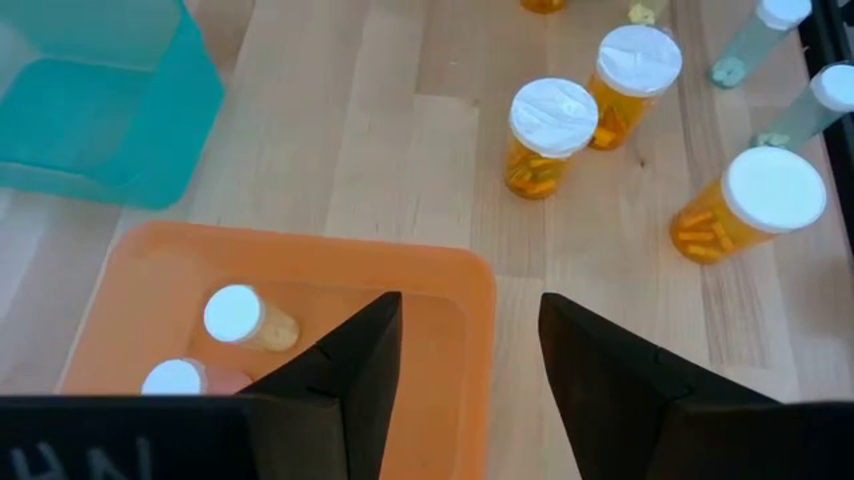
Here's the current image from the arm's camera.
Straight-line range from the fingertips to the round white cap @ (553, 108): 16.1 cm.
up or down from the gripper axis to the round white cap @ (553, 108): Up.
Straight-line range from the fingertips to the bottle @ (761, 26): 29.0 cm.
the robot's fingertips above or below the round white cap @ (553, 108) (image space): Below.
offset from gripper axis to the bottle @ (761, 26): Right by 19.2 cm, up by 9.2 cm.
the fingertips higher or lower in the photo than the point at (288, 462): Higher.
